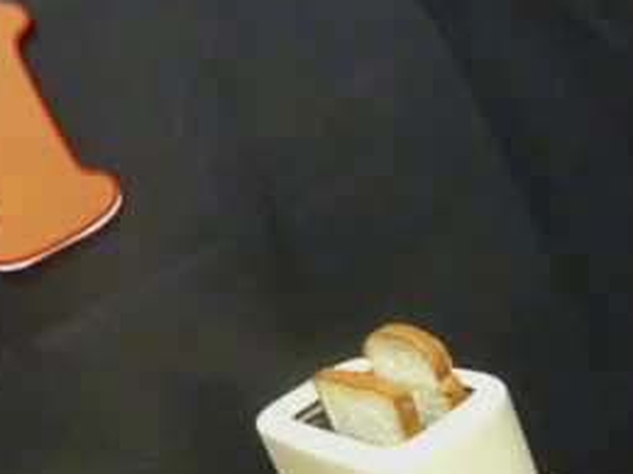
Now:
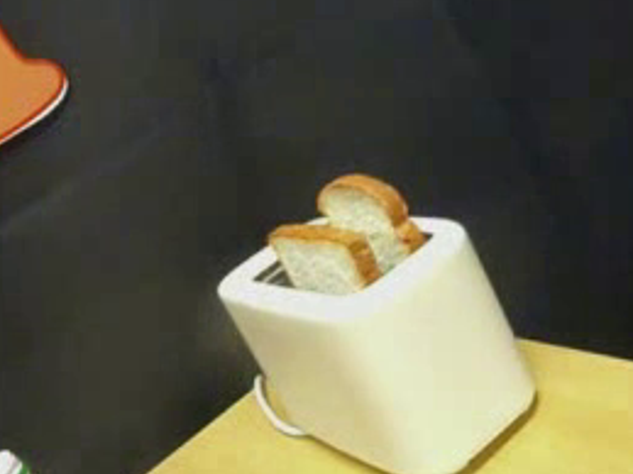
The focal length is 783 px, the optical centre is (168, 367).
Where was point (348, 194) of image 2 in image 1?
[394, 343]
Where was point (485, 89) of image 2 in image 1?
[524, 218]
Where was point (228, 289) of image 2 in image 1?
[266, 423]
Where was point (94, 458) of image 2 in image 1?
out of view
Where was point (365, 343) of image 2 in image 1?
out of view
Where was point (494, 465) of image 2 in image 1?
out of view
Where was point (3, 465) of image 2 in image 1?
out of view
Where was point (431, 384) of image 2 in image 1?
out of view
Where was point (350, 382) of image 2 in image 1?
out of view
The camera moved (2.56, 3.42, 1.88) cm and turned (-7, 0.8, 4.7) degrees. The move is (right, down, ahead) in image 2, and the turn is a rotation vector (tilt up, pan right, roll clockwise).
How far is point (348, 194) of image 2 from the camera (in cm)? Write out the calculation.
Same point in image 1: (394, 343)
Lens distortion: too large to triangulate
Depth by eye: about 48.4 cm
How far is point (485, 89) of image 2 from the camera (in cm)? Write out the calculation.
Same point in image 1: (524, 218)
Lens distortion: too large to triangulate
Depth by eye: about 90.8 cm
